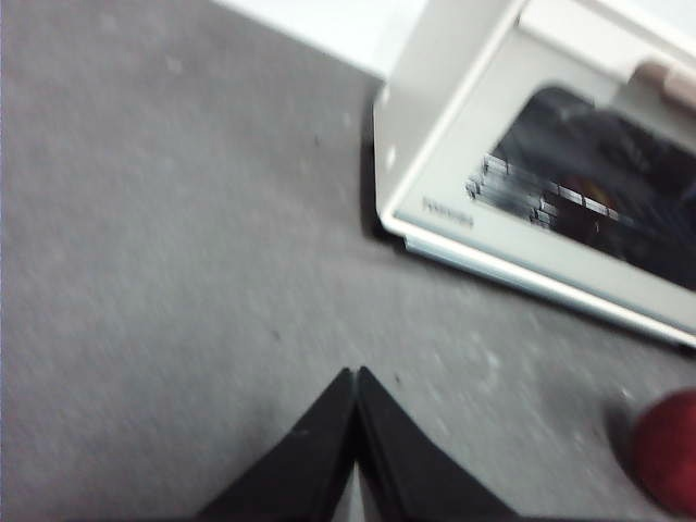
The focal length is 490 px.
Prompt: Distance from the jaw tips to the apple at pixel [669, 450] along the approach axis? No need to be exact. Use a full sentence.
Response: Counting only the direction the gripper points, the apple at pixel [669, 450] is ahead of the jaw tips by 0.13 m.

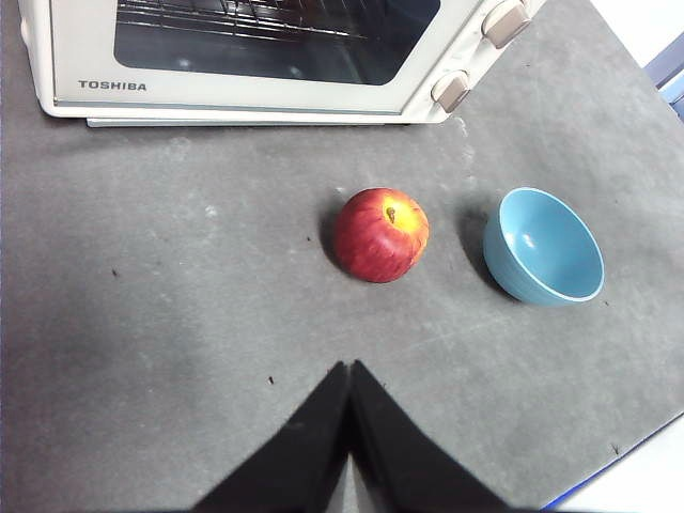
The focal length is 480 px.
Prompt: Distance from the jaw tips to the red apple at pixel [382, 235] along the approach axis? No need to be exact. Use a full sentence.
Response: Counting only the direction the gripper points, the red apple at pixel [382, 235] is ahead of the jaw tips by 0.24 m.

